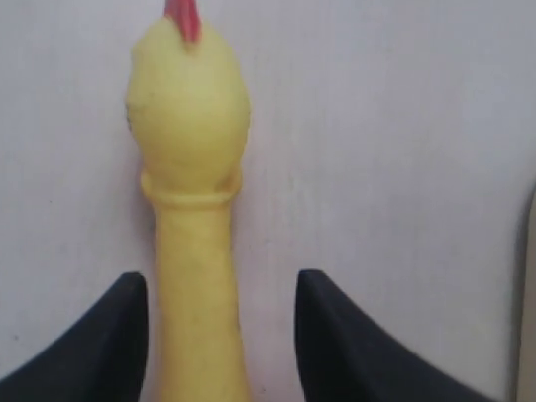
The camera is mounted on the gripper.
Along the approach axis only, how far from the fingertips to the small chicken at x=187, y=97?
0.03 meters
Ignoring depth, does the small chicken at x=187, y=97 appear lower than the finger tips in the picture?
No
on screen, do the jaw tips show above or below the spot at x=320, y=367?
Above
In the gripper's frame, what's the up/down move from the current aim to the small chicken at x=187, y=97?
Up 0.05 meters
